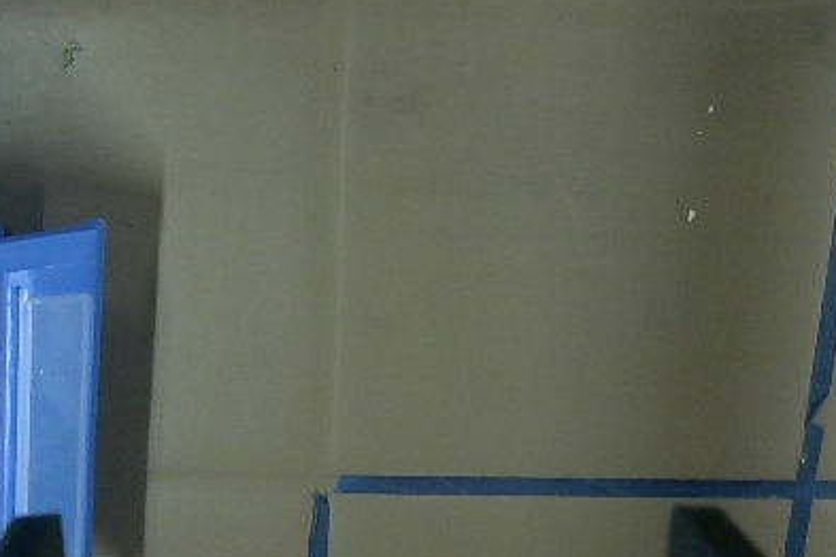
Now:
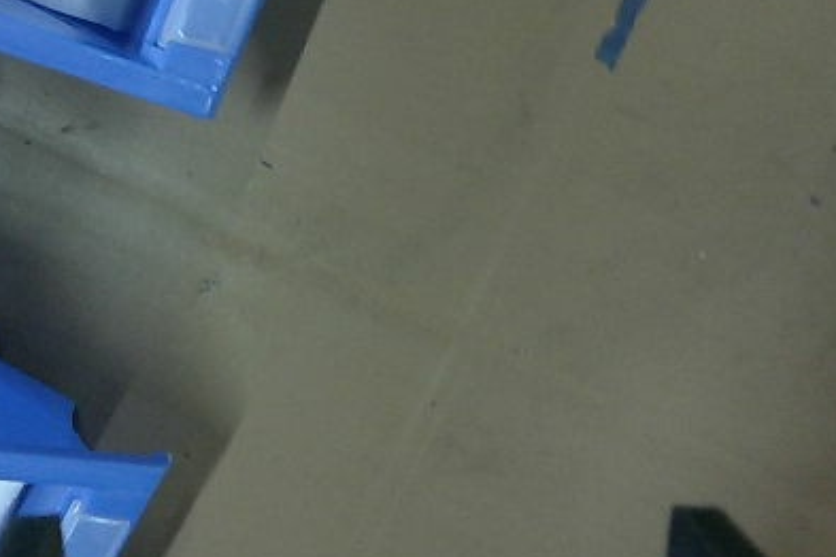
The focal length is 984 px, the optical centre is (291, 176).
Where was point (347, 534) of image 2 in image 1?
[313, 231]
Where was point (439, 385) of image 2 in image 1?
[332, 48]
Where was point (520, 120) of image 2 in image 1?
out of view
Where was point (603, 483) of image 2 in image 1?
[526, 70]
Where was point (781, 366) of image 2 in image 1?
out of view
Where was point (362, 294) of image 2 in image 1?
out of view
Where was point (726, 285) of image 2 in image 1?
out of view
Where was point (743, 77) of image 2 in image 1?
out of view
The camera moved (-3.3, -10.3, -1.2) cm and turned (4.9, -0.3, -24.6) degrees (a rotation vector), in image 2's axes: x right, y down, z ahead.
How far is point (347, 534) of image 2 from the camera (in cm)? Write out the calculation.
Same point in image 1: (313, 231)
Lens distortion: small
With the camera's turn undone = (313, 231) rotated by (-4.9, 0.3, 24.6) degrees = (275, 319)
Disparity in y = 319 − 534 = -215 px
Pixels from centre = 319 − 176 = 143 px
Depth = (focal length × move down − pixels from centre × move ahead) / disparity = (984 × (-10.3) − 143 × (-1.2)) / (-215) = (-10135.2 − (-171.6)) / (-215) = -9963.6 / (-215) = 46.3 cm
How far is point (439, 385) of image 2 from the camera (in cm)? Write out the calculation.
Same point in image 1: (332, 48)
Lens distortion: small
With the camera's turn undone = (332, 48) rotated by (-4.9, 0.3, 24.6) degrees = (368, 160)
Disparity in y = 160 − 385 = -225 px
Pixels from centre = 160 − 176 = -16 px
Depth = (focal length × move down − pixels from centre × move ahead) / disparity = (984 × (-10.3) − (-16) × (-1.2)) / (-225) = (-10135.2 − 19.2) / (-225) = -10154.4 / (-225) = 45.1 cm
